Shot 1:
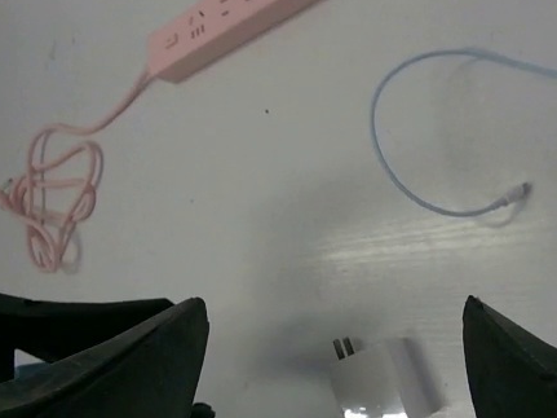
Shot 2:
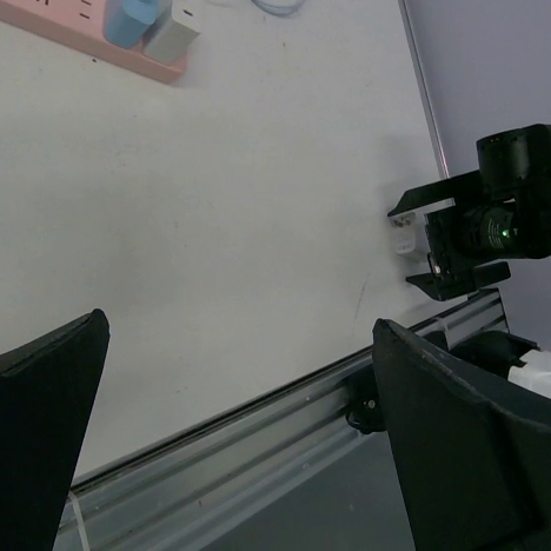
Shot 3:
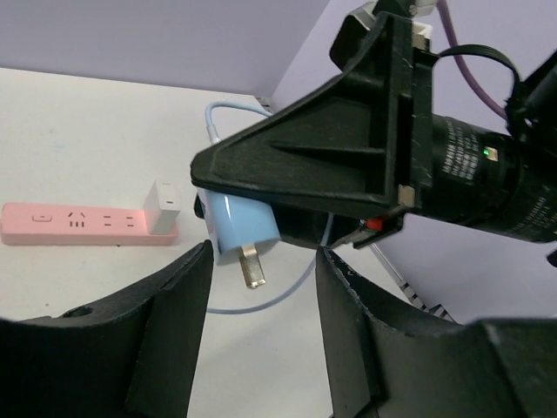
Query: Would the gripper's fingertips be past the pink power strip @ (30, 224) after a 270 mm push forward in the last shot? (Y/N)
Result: Y.
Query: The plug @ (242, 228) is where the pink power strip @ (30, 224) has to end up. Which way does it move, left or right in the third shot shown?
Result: Right.
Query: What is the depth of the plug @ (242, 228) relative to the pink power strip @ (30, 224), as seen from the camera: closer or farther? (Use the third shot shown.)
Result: Closer.
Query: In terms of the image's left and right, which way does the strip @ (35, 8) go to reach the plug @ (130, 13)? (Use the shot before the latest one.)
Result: Right.
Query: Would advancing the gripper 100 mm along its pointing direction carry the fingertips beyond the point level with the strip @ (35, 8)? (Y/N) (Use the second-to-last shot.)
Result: N.
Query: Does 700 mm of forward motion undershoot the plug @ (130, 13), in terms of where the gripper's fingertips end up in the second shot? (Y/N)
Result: N.
